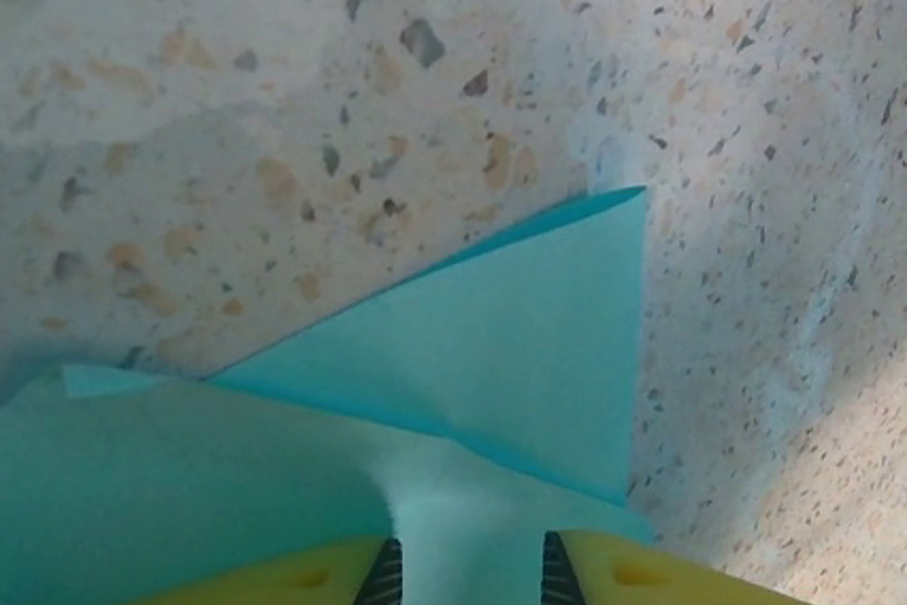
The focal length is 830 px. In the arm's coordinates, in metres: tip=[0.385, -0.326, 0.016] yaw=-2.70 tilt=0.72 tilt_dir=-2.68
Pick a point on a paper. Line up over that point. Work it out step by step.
Paper: pixel (497, 358)
Spot straight below the gripper: (438, 542)
Gap right in the picture ≈ 0.007 m
Gap up in the picture ≈ 0.022 m
Picture right, in the arm's axes = (cos(yaw), sin(yaw)) = (cos(-2.70), sin(-2.70)) = (-0.904, -0.427)
Picture up, in the arm's axes = (-sin(yaw), cos(yaw)) = (0.427, -0.904)
Move = gap right * picture right + gap up * picture up = 0.007 * (-0.904, -0.427) + 0.022 * (0.427, -0.904) = (0.003, -0.023) m
Target = tip + move = (0.385, -0.326) + (0.003, -0.023) = (0.388, -0.349) m
Distance to move = sqrt(0.003^2 + (-0.023)^2) = 0.023 m
Lined up before moving (within 0.02 m)? 0.023 >= 0.02, so no
